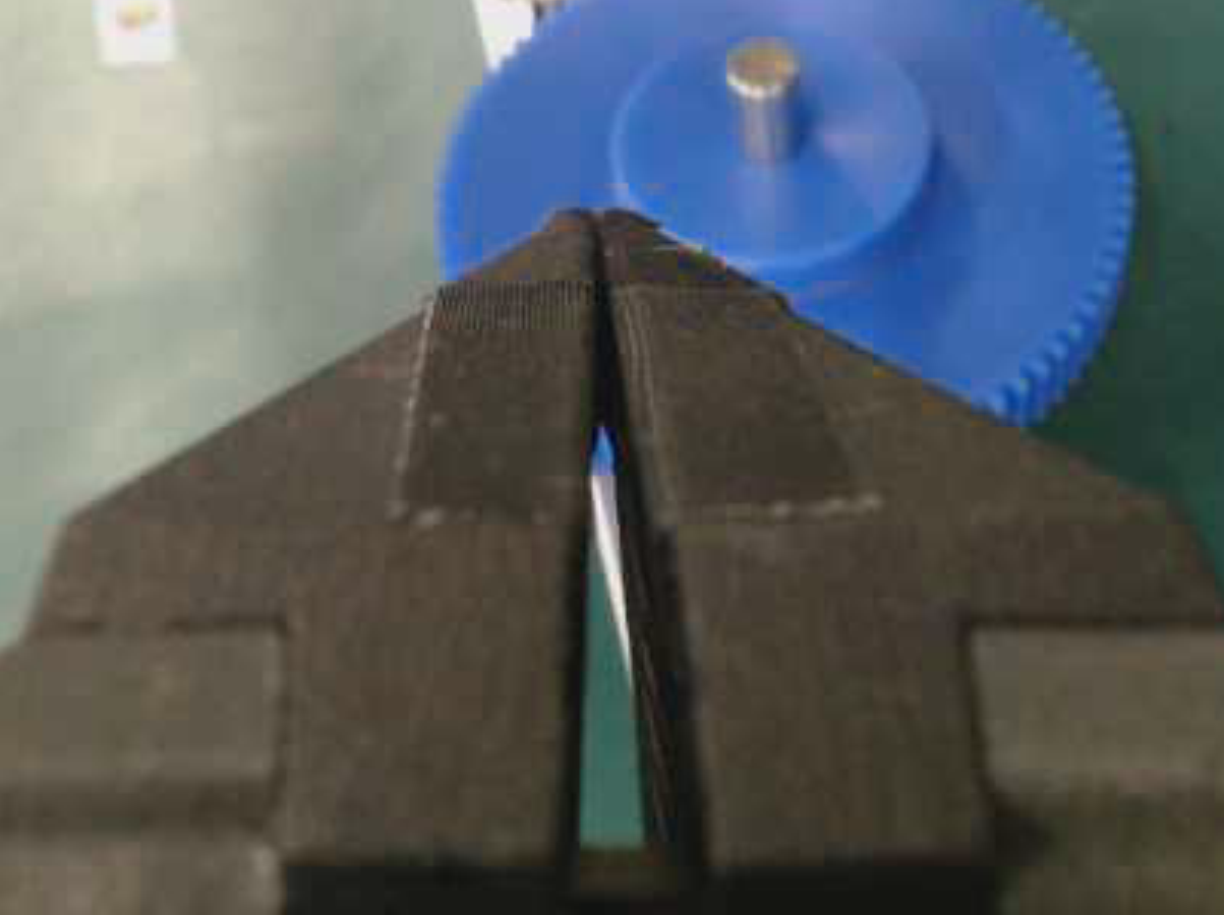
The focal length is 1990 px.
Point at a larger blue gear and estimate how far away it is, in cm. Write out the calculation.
Position in the image: (941, 221)
Endpoints: (506, 64), (1132, 229)
Size in the image = sqrt((1132 - 506)^2 + (229 - 64)^2) = 647 px
Actual size ≈ 11.9 cm
Depth = focal length * actual size / size in the image = 1990 * 11.9 / 647 = 36.6 cm
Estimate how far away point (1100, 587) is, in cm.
8.9
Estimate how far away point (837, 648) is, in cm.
8.6
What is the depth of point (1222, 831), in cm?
7.8
